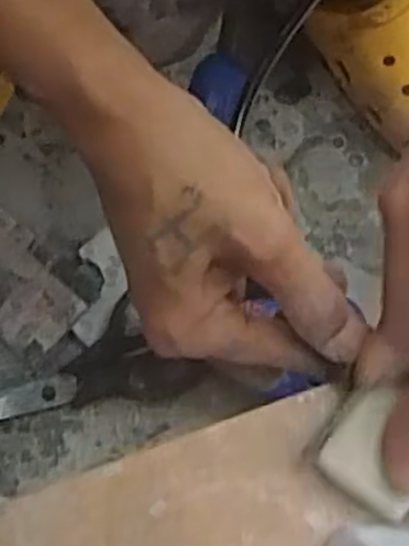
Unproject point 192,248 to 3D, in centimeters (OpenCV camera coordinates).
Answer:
(-0.4, -0.8, 26.7)

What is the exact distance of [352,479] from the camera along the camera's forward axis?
0.29 metres

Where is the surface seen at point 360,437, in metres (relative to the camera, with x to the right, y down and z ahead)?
(0.054, 0.057, 0.286)

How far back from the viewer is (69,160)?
1.942 ft

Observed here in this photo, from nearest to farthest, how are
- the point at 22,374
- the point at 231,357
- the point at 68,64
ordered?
the point at 68,64
the point at 231,357
the point at 22,374

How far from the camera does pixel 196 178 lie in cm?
26.3

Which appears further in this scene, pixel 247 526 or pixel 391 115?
pixel 391 115

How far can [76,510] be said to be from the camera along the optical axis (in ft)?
0.99

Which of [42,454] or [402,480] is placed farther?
[42,454]

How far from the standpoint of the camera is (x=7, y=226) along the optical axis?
0.57m

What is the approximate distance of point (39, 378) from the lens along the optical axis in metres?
0.56

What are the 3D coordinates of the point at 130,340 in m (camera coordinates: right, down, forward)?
(-0.053, 0.046, 0.566)

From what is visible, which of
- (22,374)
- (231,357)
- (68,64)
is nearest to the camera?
(68,64)

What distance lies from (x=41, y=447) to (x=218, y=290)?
0.32 metres

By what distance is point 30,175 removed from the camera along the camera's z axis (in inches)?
23.22

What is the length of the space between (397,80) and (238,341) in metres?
0.33

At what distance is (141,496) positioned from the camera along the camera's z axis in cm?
30.3

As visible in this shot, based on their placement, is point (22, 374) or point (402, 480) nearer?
point (402, 480)

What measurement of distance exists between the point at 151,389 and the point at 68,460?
0.242 ft

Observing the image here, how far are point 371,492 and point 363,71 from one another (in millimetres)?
343

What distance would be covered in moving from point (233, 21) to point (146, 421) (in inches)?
11.25

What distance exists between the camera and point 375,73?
54.7 cm
